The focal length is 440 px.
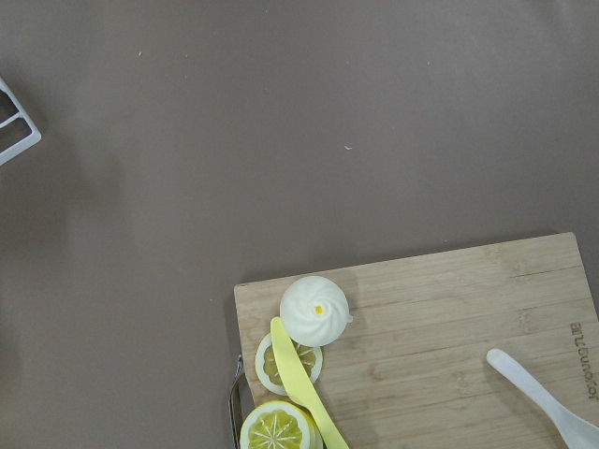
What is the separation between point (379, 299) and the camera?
0.40 metres

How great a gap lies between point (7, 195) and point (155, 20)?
23.5cm

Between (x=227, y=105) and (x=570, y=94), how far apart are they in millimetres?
365

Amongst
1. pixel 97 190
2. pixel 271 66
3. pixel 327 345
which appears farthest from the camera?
pixel 271 66

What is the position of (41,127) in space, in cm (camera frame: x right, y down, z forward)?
(-25.9, -10.0, 43.5)

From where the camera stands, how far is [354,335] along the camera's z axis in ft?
1.30

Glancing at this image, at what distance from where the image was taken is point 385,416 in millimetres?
384

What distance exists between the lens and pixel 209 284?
41.1 centimetres

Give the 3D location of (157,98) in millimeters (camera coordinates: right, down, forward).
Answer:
(-146, -132, 446)

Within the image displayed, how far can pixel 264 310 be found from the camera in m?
0.39

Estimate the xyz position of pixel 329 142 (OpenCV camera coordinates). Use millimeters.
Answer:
(31, -86, 444)

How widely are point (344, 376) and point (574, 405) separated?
211mm

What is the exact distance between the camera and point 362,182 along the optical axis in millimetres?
437

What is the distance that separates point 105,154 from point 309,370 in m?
0.29

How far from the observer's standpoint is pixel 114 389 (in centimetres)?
38.9

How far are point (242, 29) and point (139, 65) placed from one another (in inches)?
4.51

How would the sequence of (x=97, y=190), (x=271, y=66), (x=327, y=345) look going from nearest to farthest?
(x=327, y=345)
(x=97, y=190)
(x=271, y=66)

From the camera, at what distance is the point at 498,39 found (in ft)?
1.56

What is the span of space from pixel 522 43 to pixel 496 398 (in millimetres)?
372

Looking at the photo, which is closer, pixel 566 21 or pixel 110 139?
pixel 110 139

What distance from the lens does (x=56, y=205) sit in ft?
1.38

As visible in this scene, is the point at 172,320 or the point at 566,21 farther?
the point at 566,21
